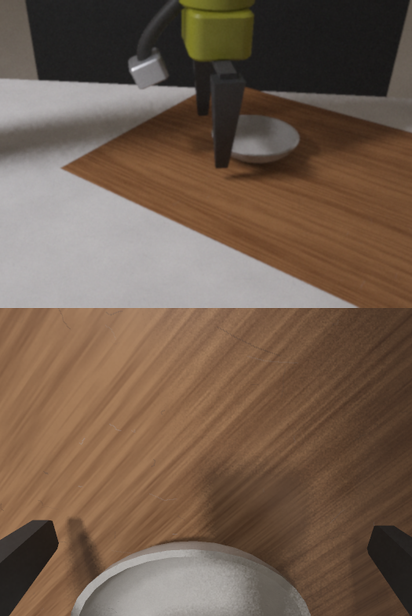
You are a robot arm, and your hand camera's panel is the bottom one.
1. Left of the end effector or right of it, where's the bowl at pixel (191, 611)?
Left
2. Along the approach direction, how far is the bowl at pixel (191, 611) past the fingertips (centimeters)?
1.1 cm
